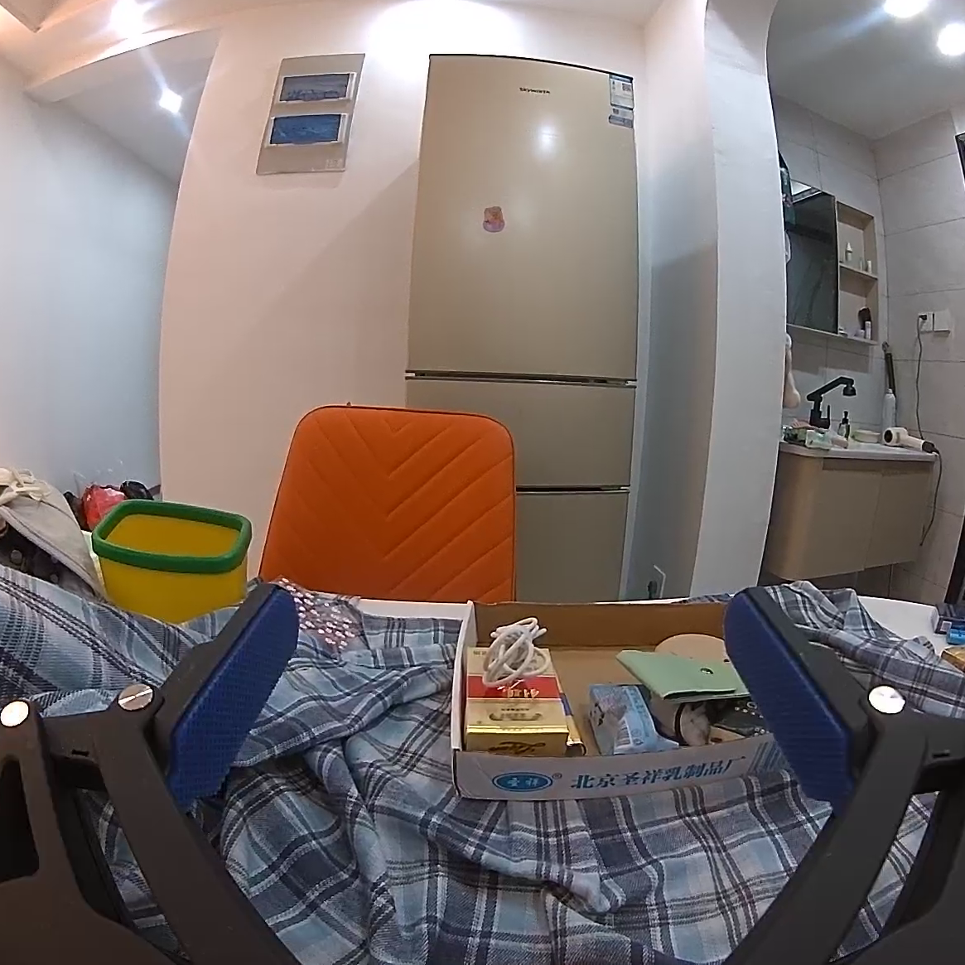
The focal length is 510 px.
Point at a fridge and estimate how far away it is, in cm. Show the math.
Pixel: (525, 234)
Edge pixels: (409, 323), (636, 334)
Size in pixels = √((636 − 409)² + (334 − 323)²) = 227 px
Physical size ≈ 50.1 cm
Depth = focal length × physical size / size in pixels = 510 × 50.1 / 227 = 112.6 cm
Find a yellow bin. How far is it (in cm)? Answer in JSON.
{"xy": [171, 562], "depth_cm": 31.0}
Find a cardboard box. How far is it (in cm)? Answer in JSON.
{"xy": [585, 634], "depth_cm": 40.0}
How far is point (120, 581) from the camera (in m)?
0.30
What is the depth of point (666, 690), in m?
0.27
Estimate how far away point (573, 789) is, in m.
0.23
